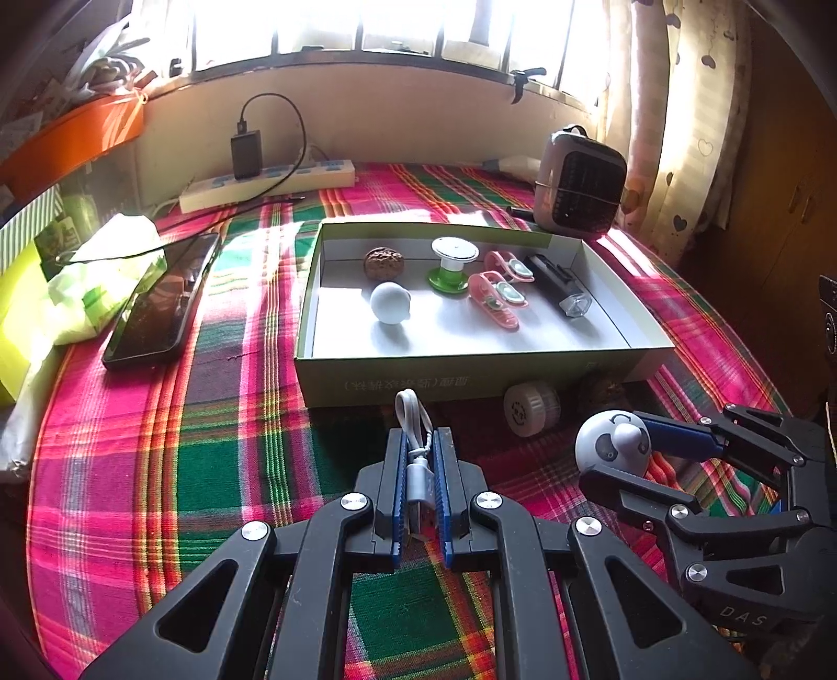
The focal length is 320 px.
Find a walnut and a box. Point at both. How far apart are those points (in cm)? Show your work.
Walnut: at (382, 263), depth ≈ 21.9 cm
Box: at (620, 333), depth ≈ 23.1 cm
Difference across the image ≈ 20.0 cm
Depth difference = 23.1 - 21.9 = 1.2 cm
Total distance = sqrt(difference across the image^2 + depth difference^2) = sqrt(20.0^2 + 1.2^2) = 20.0 cm
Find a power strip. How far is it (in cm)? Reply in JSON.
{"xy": [225, 190], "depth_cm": 33.2}
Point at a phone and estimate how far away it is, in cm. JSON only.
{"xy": [155, 319], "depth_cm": 18.3}
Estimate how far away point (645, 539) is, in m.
0.119
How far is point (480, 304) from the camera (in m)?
0.228
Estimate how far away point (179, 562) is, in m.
0.091
